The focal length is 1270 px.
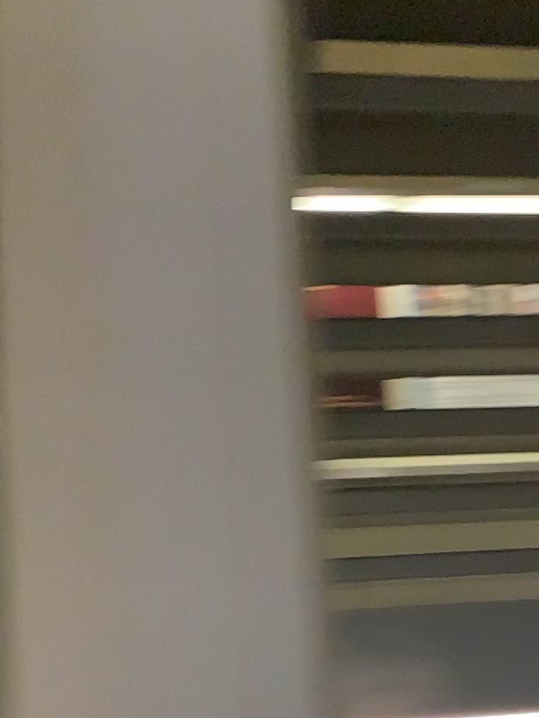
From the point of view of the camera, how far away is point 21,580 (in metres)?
1.40

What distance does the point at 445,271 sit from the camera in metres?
3.07

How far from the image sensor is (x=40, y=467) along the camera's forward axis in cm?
143

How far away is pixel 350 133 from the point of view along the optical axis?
108 inches

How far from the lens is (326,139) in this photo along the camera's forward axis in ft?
8.97

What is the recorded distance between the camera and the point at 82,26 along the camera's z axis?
1.58m

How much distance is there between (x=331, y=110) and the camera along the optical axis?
8.77ft

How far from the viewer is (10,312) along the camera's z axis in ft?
4.65
